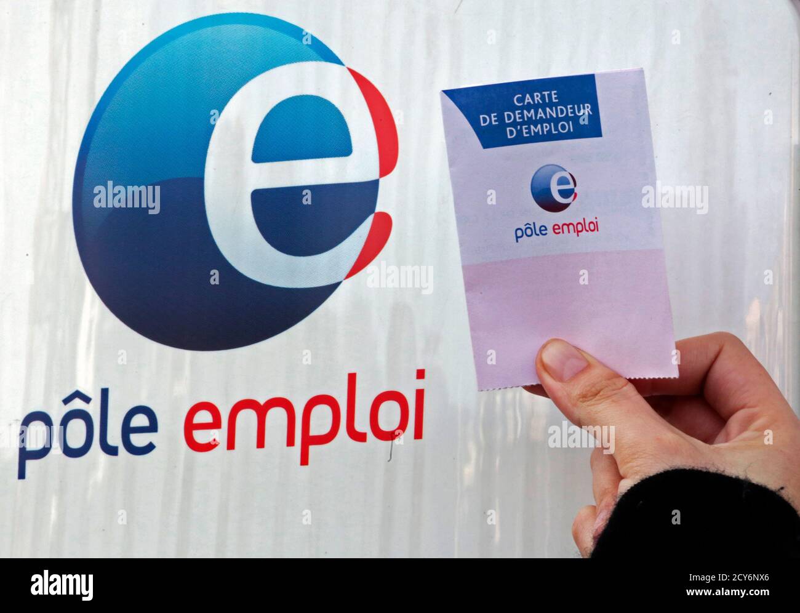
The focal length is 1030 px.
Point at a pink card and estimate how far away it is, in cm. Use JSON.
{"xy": [559, 225], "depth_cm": 35.4}
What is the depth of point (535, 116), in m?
0.352
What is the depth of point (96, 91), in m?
0.427
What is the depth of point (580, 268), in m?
0.352
